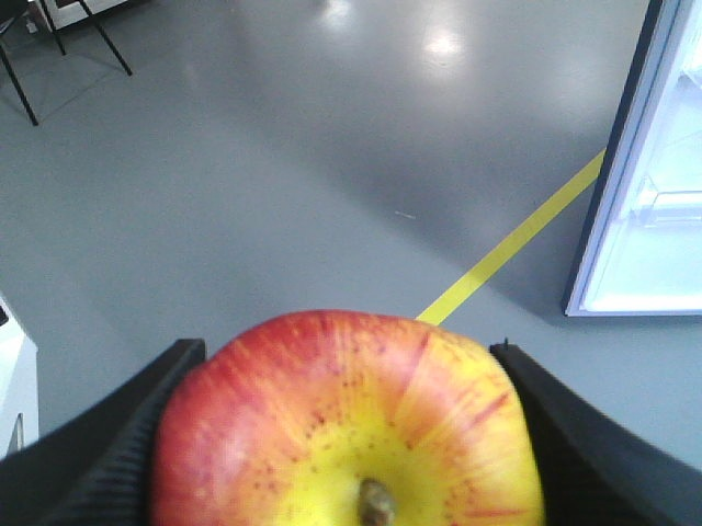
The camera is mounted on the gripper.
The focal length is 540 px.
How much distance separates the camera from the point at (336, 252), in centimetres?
159.0 cm
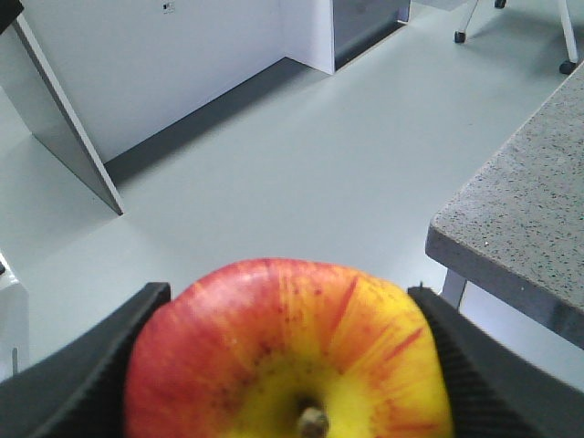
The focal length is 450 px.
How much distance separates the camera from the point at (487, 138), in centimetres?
172.2 cm
